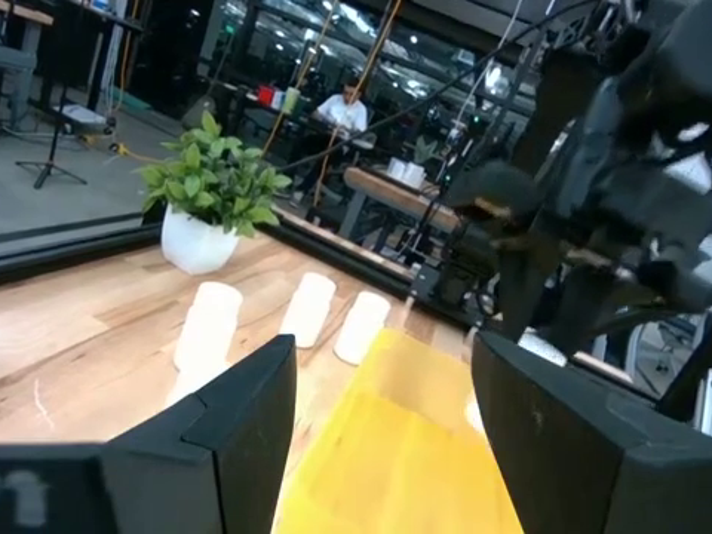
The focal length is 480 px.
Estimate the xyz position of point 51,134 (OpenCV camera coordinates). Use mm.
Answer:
(-2288, -996, 3536)

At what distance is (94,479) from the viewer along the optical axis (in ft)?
0.12

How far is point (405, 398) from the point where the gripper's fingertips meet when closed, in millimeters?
374

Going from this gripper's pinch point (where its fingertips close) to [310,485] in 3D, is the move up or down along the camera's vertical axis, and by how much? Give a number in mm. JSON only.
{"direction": "down", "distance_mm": 130}

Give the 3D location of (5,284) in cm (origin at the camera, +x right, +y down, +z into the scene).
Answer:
(-29.4, 1.4, 39.3)

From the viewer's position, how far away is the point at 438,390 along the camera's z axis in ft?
1.50

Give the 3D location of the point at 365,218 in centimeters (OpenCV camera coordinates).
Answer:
(4.4, -22.7, 227.5)

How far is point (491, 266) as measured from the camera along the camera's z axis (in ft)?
2.34

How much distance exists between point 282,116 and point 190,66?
0.92 m

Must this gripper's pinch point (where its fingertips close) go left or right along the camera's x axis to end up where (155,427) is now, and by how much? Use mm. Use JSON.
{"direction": "left", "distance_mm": 35}

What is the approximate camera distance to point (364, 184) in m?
2.10

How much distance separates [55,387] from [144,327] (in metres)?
0.11

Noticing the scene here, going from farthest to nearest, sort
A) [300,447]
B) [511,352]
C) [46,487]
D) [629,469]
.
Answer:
[300,447] → [511,352] → [629,469] → [46,487]

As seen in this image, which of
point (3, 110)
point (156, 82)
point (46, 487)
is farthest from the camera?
point (156, 82)

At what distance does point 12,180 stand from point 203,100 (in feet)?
5.66

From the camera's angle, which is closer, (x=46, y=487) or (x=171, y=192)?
(x=46, y=487)

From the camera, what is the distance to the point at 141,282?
48.8 centimetres

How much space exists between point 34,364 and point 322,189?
2936mm

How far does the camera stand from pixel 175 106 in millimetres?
3999

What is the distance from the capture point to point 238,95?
12.579 ft

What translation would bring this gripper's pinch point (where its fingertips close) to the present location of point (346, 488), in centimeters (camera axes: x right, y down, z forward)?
(-1.5, 13.7, 22.9)

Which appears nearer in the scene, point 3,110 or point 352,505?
point 352,505

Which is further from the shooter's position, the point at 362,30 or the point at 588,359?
the point at 362,30

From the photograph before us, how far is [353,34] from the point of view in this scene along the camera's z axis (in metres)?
3.49

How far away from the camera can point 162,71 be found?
398.6 cm

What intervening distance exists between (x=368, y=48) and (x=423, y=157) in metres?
1.54

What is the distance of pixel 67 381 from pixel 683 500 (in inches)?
14.33
